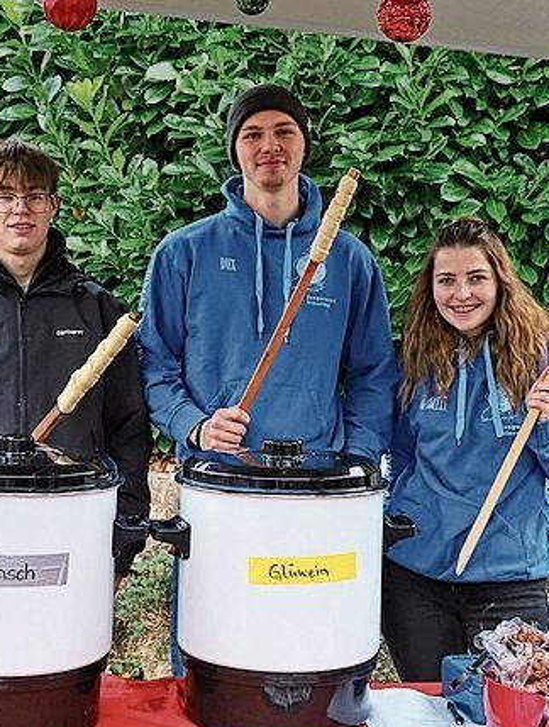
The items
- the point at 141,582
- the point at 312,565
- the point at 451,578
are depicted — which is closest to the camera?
the point at 312,565

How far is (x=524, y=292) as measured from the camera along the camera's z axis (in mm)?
2687

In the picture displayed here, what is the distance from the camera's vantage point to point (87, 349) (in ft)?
8.55

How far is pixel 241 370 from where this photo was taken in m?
2.63

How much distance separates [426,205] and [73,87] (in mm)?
1477

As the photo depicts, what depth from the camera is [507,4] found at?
9.18 feet

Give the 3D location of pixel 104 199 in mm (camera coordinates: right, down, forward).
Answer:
(-689, -664, 4812)

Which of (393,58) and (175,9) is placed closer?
(175,9)

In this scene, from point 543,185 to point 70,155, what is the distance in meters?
1.93

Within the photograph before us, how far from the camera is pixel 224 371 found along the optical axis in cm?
265

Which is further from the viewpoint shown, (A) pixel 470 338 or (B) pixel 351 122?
(B) pixel 351 122

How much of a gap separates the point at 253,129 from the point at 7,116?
249 cm

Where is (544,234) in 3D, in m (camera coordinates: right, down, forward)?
(1.10, -0.52, 4.83)

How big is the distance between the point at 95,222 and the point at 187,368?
88.2 inches

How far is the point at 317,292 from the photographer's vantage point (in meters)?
2.72

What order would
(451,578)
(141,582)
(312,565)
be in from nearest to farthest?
(312,565) < (451,578) < (141,582)

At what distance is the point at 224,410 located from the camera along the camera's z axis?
7.32 ft

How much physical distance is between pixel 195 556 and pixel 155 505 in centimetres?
295

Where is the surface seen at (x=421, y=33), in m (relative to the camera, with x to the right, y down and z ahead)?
(0.29, -0.65, 2.37)

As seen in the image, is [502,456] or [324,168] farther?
[324,168]

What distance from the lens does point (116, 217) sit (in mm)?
4781

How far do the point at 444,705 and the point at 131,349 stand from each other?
42.2 inches

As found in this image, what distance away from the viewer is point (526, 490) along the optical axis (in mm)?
2610
